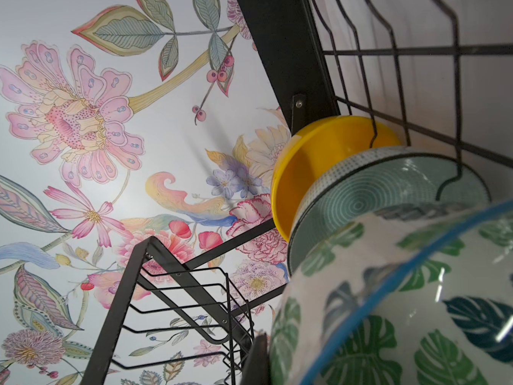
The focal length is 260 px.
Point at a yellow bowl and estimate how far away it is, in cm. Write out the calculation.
Position in the image: (333, 138)
Edges: (272, 209), (353, 115)
Size in pixels = √((353 - 272)² + (209 - 115)²) = 124 px
True size ≈ 8.4 cm
Depth = focal length · true size / size in pixels = 260 · 8.4 / 124 = 17.6 cm
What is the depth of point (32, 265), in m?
0.380
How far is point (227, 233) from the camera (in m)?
0.433
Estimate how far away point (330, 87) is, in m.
0.214
